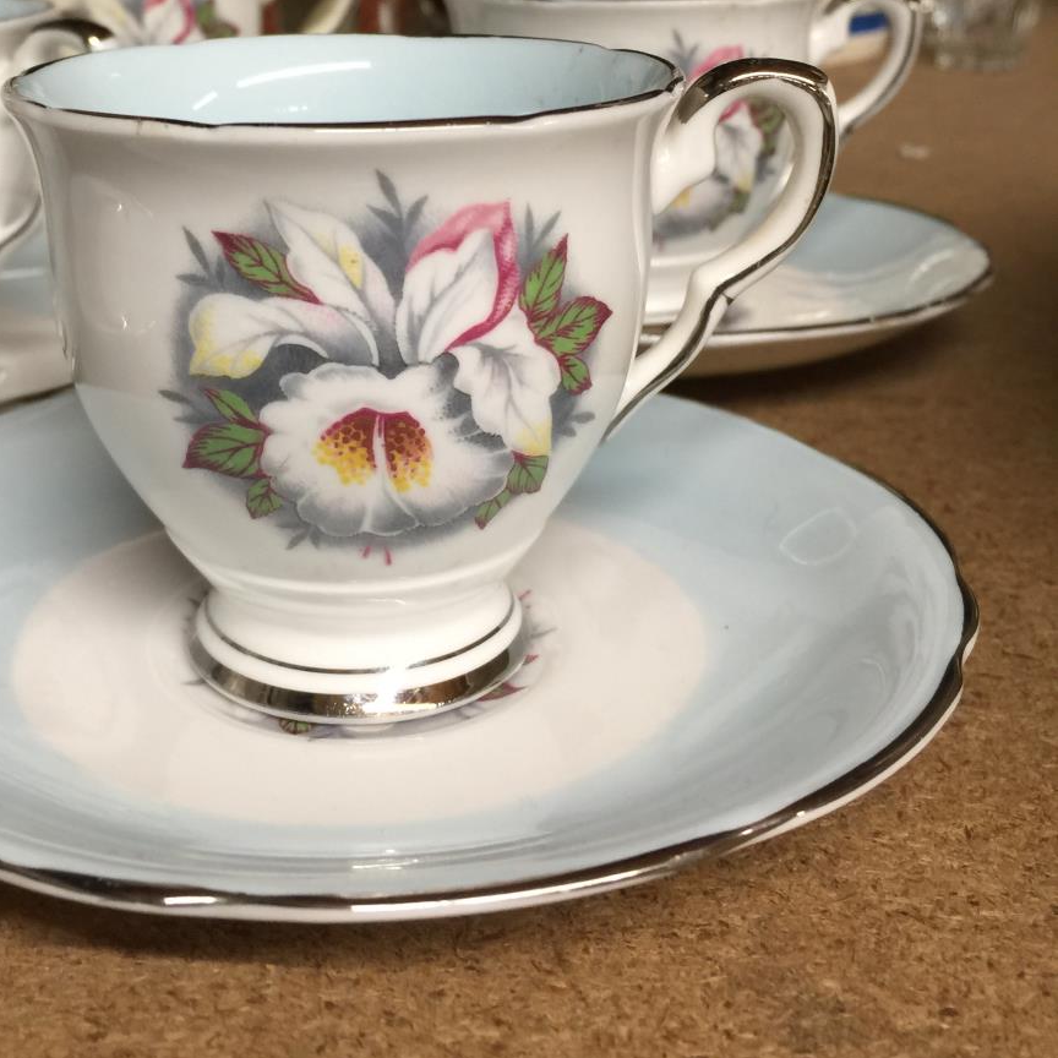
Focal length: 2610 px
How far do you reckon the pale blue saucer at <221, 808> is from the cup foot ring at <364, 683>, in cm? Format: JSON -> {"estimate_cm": 2.7}
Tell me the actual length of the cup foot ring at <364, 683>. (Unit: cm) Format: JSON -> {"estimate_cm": 3.6}
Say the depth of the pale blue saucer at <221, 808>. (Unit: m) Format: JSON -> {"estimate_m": 0.289}
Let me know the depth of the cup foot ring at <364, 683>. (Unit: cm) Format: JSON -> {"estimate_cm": 30.8}
